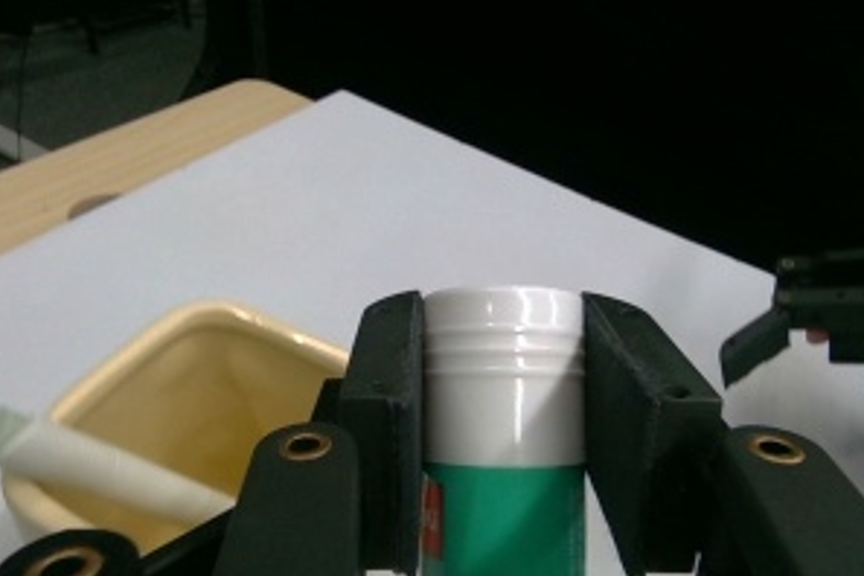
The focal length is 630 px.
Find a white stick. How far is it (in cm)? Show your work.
Pixel: (45, 452)
Edge pixels: (96, 493), (111, 446)
Size in pixels = sqrt((111 - 96)^2 + (493 - 446)^2) = 49 px
Physical size: about 1.1 cm
Depth = focal length * physical size / size in pixels = 630 * 1.1 / 49 = 14.1 cm
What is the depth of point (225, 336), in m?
0.197
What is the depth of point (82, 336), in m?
0.312
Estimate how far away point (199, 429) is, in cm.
21.7
